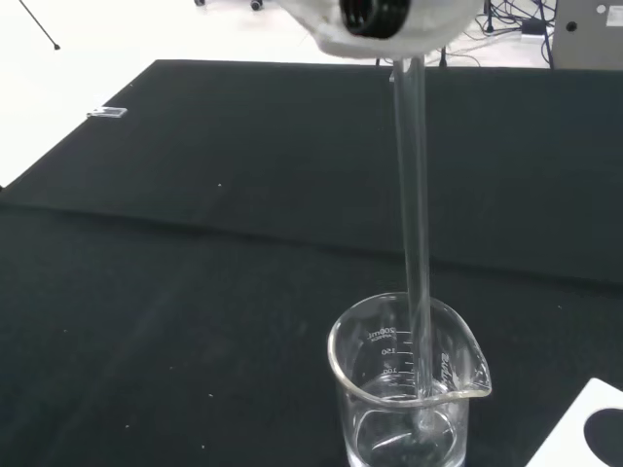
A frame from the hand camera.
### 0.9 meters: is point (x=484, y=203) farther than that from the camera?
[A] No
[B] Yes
[A] No

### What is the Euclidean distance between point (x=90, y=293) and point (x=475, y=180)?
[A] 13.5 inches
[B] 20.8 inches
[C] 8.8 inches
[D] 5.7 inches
[A] 13.5 inches

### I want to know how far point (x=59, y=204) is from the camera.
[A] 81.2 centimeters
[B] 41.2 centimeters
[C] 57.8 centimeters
[C] 57.8 centimeters

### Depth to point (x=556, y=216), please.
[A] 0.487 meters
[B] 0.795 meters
[A] 0.487 meters

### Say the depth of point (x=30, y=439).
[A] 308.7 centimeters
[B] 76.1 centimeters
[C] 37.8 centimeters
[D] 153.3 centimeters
[C] 37.8 centimeters

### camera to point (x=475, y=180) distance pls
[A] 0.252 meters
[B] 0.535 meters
[B] 0.535 meters

